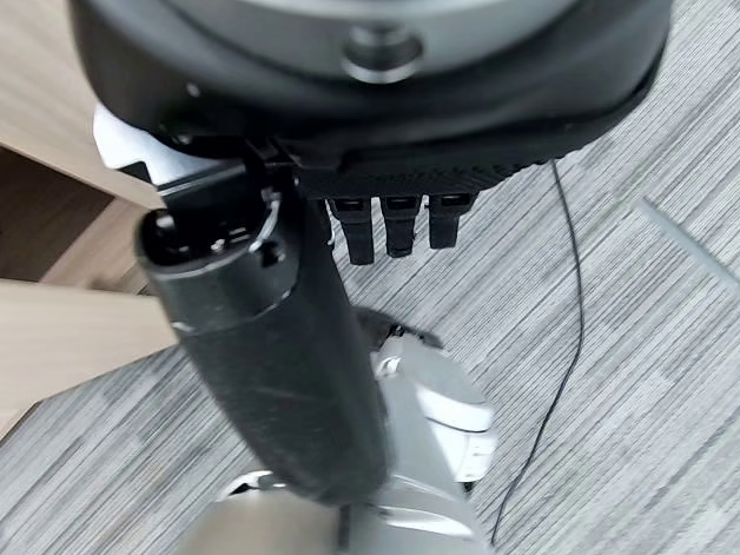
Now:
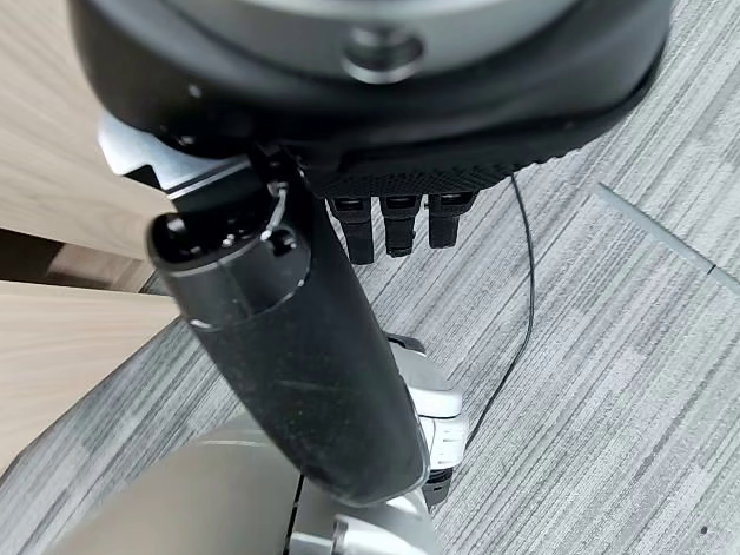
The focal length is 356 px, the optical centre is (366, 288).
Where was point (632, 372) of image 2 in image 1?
[657, 397]
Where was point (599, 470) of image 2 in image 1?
[609, 494]
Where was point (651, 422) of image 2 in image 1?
[670, 452]
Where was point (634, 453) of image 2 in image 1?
[648, 481]
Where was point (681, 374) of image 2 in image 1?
[708, 406]
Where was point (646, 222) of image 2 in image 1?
[689, 243]
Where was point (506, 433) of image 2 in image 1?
[516, 442]
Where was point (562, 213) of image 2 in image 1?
[602, 224]
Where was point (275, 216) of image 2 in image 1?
moved
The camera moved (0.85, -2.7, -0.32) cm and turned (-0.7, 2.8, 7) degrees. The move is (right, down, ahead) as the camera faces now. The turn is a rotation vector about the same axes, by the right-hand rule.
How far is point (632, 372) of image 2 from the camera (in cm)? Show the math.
Same point in image 1: (657, 397)
Lens distortion: small
With the camera's turn undone = (657, 397) rotated by (0.7, -2.8, -7) degrees = (639, 355)
Shift in y = 355 - 372 = -17 px
Pixels from centre = 355 - 288 = 67 px
Depth = (focal length * move down - pixels from centre * move ahead) / shift = (356 * (-2.7) - 67 * (-0.32)) / (-17) = (-961.2 - (-21.44)) / (-17) = -939.76 / (-17) = 55.3 cm
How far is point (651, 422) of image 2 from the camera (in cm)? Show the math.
Same point in image 1: (670, 452)
Lens distortion: small
With the camera's turn undone = (670, 452) rotated by (0.7, -2.8, -7) degrees = (656, 405)
Shift in y = 405 - 422 = -17 px
Pixels from centre = 405 - 288 = 117 px
Depth = (focal length * move down - pixels from centre * move ahead) / shift = (356 * (-2.7) - 117 * (-0.32)) / (-17) = (-961.2 - (-37.44)) / (-17) = -923.76 / (-17) = 54.3 cm
